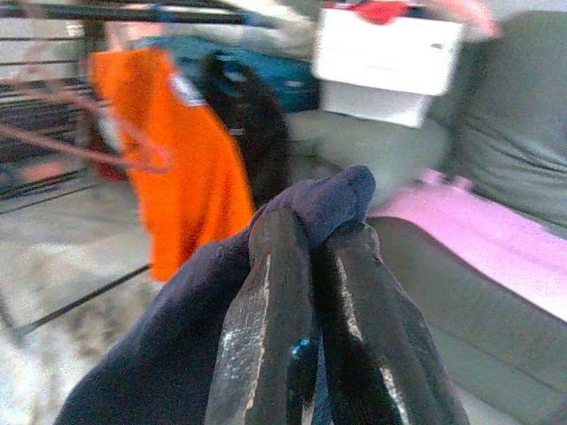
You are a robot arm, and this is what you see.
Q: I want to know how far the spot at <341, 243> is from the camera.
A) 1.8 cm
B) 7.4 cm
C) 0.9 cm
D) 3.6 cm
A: B
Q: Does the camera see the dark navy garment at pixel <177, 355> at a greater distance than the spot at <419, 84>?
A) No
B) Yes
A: A
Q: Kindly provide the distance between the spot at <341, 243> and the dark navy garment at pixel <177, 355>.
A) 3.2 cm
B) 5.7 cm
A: B
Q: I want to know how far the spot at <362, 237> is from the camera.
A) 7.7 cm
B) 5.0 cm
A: A
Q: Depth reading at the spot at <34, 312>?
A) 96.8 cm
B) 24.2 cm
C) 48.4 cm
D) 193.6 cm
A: A
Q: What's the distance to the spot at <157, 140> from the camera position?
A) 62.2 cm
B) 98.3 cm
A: A
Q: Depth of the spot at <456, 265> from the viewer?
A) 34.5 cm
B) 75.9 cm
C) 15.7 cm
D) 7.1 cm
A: B
